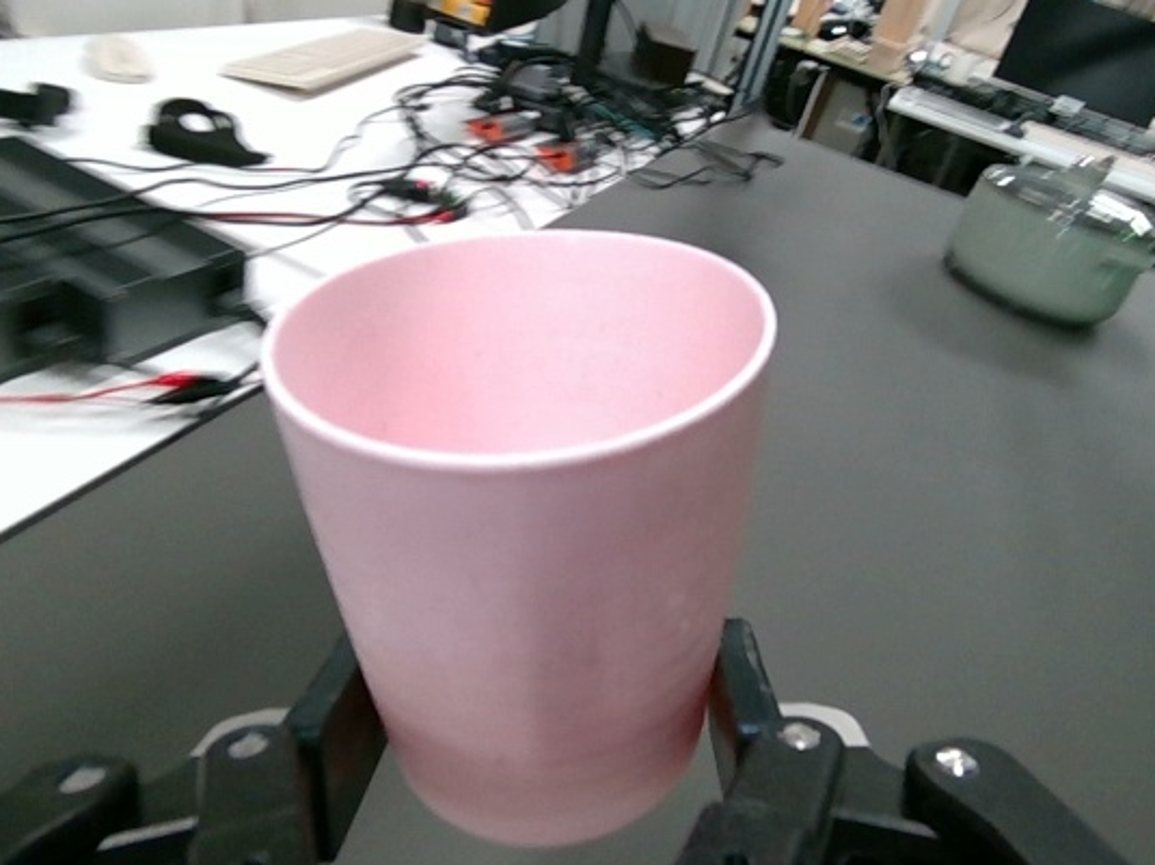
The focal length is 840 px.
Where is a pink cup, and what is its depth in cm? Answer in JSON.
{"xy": [517, 415], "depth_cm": 15.4}
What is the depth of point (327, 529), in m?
0.105
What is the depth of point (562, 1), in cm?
128.8
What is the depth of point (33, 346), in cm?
51.5
